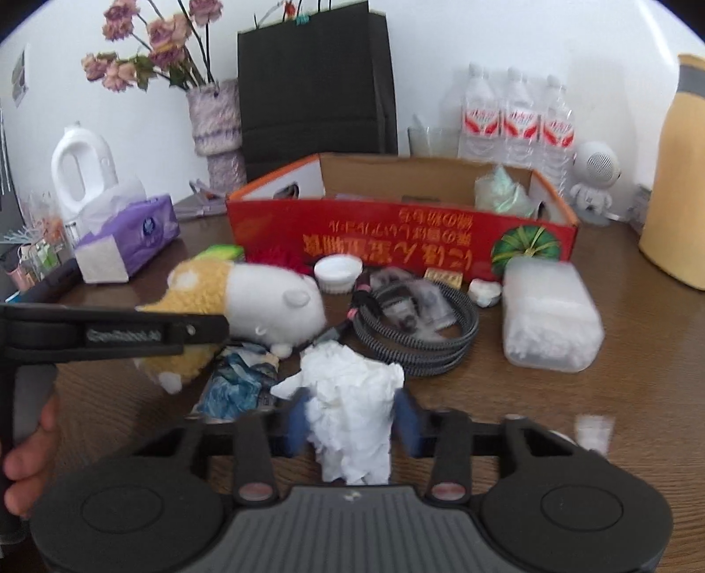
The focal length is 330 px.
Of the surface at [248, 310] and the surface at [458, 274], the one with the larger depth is the surface at [458, 274].
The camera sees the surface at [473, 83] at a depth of 0.383 meters.
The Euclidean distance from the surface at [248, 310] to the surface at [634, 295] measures 0.356 meters.
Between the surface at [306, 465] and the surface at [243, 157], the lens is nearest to the surface at [306, 465].
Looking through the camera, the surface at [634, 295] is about 0.245 meters away.
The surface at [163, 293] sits 0.301 meters from the camera.
